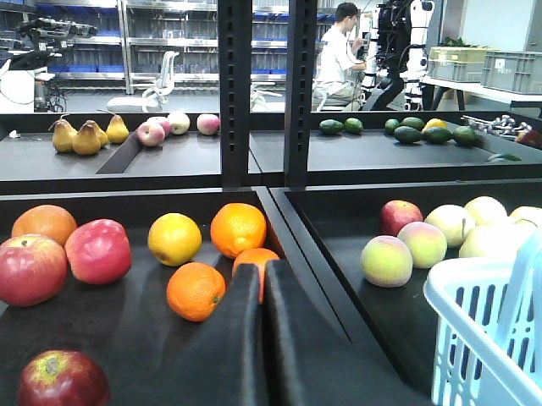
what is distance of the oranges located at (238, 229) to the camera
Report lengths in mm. 657 millimeters.
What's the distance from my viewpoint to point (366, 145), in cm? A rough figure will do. 142 centimeters.
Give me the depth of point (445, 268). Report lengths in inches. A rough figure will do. 15 inches.
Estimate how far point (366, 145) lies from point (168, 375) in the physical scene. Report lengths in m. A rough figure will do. 1.41 meters.
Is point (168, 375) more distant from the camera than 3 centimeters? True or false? True.
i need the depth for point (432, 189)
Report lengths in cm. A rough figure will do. 87 centimeters.
